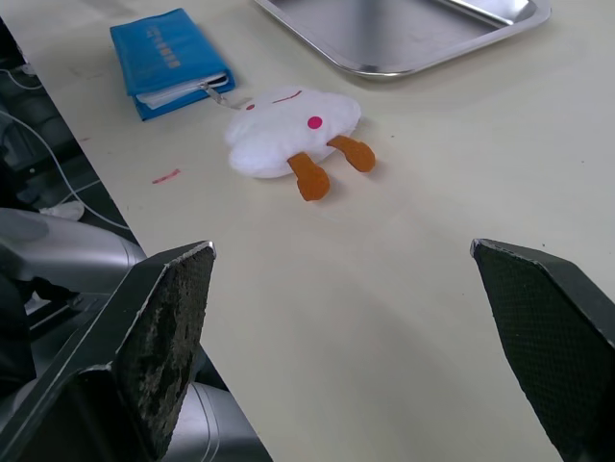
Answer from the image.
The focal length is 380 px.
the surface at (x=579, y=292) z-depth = 6.6 centimetres
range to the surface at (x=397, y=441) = 13.0 centimetres
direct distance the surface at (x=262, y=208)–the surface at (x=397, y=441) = 14.6 centimetres
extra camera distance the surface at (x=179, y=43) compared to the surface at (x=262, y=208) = 13.6 centimetres
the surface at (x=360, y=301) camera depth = 18.5 centimetres
